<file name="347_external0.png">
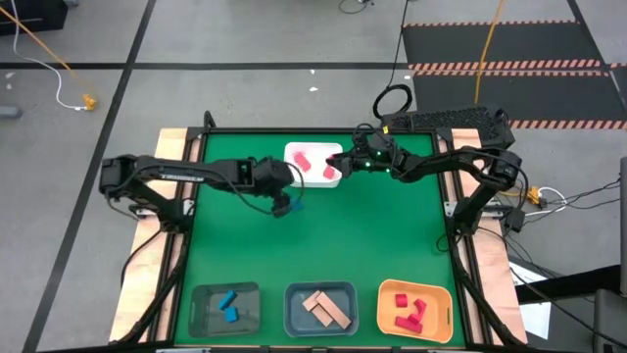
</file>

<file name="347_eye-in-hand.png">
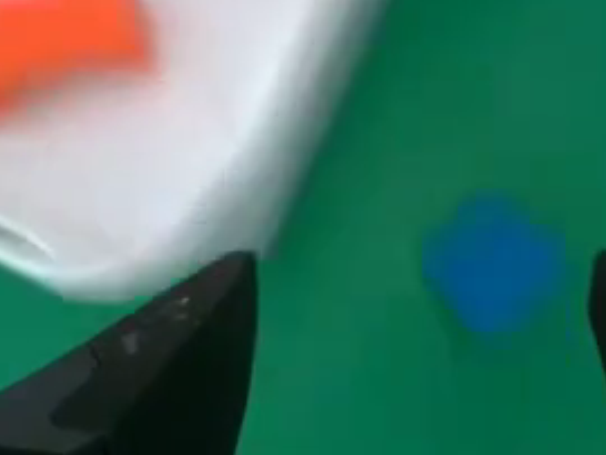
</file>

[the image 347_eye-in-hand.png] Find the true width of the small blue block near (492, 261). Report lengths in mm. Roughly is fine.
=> 37
